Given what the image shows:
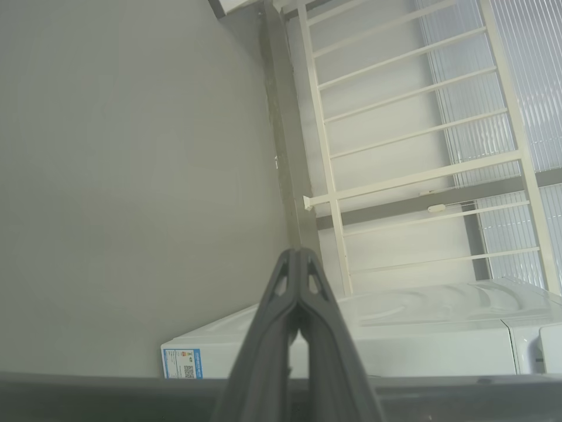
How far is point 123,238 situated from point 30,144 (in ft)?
0.794

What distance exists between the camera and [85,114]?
0.627m

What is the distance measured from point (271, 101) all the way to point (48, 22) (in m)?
0.961

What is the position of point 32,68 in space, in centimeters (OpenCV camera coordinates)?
(-47.0, -26.9, 54.7)

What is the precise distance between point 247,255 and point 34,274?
60.6 centimetres

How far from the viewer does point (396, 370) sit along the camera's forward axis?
430 millimetres

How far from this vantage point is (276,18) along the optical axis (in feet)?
4.904

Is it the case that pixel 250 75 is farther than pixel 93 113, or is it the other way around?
pixel 250 75

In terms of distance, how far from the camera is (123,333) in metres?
0.605

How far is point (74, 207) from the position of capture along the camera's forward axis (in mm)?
572

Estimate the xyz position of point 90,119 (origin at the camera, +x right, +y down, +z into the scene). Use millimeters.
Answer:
(-409, -196, 633)

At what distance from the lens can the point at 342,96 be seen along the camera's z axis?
1322 mm

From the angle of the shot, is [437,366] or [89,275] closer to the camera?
[437,366]

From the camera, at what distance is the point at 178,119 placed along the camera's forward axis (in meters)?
0.871

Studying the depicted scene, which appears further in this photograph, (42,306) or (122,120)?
(122,120)

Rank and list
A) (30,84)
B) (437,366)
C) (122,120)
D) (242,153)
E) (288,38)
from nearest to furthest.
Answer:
(437,366)
(30,84)
(122,120)
(242,153)
(288,38)

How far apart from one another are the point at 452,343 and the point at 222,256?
673 millimetres

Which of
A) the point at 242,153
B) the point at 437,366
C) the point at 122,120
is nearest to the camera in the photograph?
the point at 437,366

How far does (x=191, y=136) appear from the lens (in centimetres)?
90.7

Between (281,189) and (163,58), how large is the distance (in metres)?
0.694

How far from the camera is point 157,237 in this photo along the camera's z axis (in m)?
0.727

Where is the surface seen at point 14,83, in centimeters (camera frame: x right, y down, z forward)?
(-47.5, -22.7, 51.7)

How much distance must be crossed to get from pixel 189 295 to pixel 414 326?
0.555 metres
